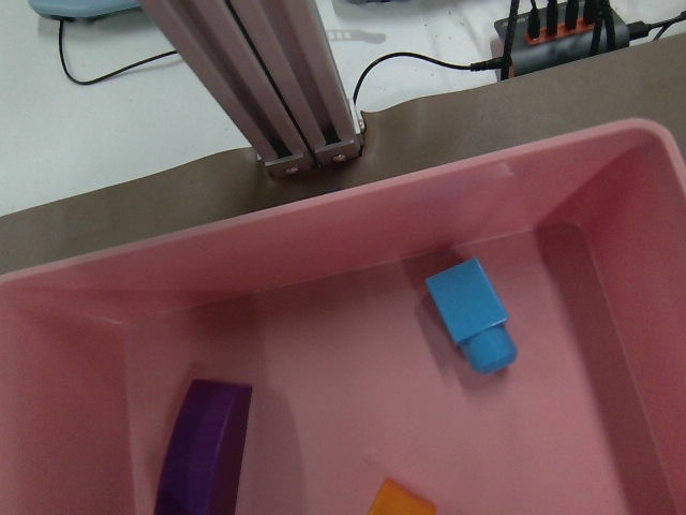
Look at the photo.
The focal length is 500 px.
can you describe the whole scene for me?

a pink plastic bin takes up most of the view, with a blue block that has a rounded peg, a curved purple piece and part of an orange piece inside. behind it there's a grooved metal post standing by the edge of a brown surface. further back is a white surface with black cables, a dark hub with several cables plugged in and part of a light blue object.

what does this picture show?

it's a view down into a pink bin holding a few colourful pieces, with a metal post and some cables behind it.

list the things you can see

pink bin, blue block, purple piece, orange piece, metal post, cables, dark hub

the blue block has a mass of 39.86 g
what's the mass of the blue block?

39.86 g

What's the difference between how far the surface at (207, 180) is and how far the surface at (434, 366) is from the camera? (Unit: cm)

6

